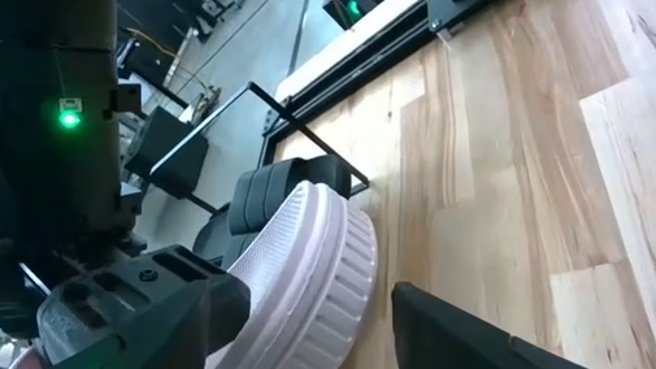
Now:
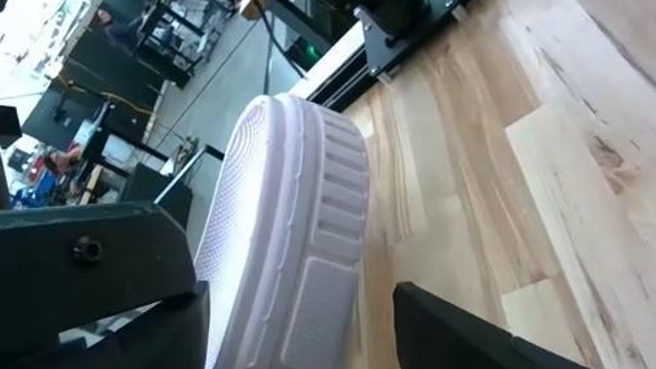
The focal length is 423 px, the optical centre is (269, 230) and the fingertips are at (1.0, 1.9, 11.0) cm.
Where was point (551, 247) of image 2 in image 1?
[617, 231]
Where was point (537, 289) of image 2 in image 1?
[594, 273]
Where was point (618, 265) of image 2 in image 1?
out of view
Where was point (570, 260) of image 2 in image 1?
[639, 247]
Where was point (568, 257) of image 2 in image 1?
[636, 244]
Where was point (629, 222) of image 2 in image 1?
out of view
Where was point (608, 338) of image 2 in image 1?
out of view
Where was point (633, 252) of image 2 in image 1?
out of view
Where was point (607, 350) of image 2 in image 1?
out of view
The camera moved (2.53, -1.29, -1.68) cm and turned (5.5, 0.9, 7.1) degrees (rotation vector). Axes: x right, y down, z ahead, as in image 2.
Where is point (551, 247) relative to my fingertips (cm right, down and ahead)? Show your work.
In image 1: (617, 231)
Lens distortion: small
With the camera's turn undone = (617, 231) rotated by (-5.5, -0.9, -7.1) degrees = (606, 229)
Parallax in x = 606 − 551 = 55 px
Pixels from centre = 606 − 269 = 337 px
Depth = (focal length × move right − pixels from centre × move ahead) ÷ parallax = (423 × 2.53 − 337 × (-1.68)) ÷ 55 = (1070.19 − (-566.16)) ÷ 55 = 1636.35 ÷ 55 = 29.8 cm
Right of the camera ≈ 20.2 cm
Down from the camera ≈ 1.2 cm
From the fingertips = (right, down, depth) − fingertips = (20.2, 1.2, 29.8) − (1.0, 1.9, 11.0) = (19.2, -0.7, 18.8) cm
Between the fingers? no
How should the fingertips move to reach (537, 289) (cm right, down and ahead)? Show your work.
In image 1: (594, 273)
Lens distortion: small
With the camera's turn undone = (594, 273) rotated by (-5.5, -0.9, -7.1) degrees = (592, 273)
Parallax in x = 592 − 537 = 55 px
Pixels from centre = 592 − 269 = 323 px
Depth = (focal length × move right − pixels from centre × move ahead) ÷ parallax = (423 × 2.53 − 323 × (-1.68)) ÷ 55 = (1070.19 − (-542.64)) ÷ 55 = 1612.83 ÷ 55 = 29.3 cm
Right of the camera ≈ 18.8 cm
Down from the camera ≈ 4.1 cm
From the fingertips = (right, down, depth) − fingertips = (18.8, 4.1, 29.3) − (1.0, 1.9, 11.0) = (17.8, 2.2, 18.3) cm
Between the fingers? no
